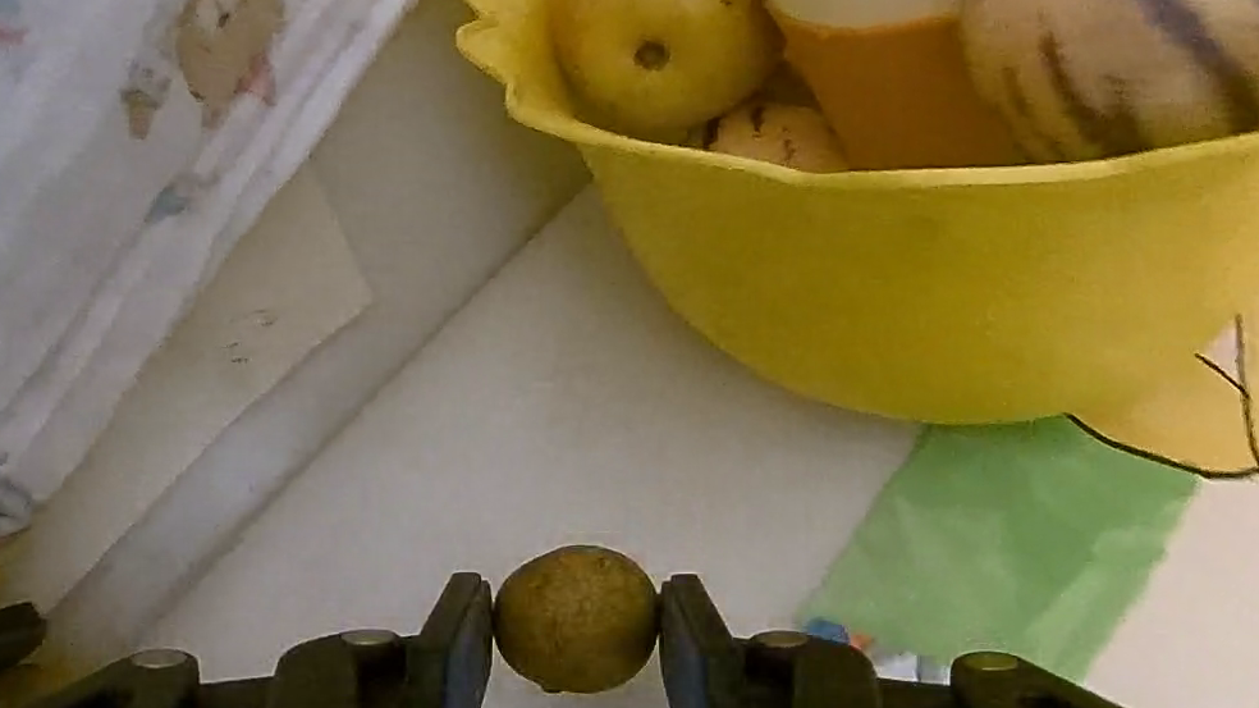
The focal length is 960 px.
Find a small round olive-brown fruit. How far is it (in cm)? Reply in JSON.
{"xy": [578, 631], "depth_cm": 11.8}
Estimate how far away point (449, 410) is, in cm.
22.4
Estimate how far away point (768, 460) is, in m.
0.189
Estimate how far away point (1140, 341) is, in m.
0.138
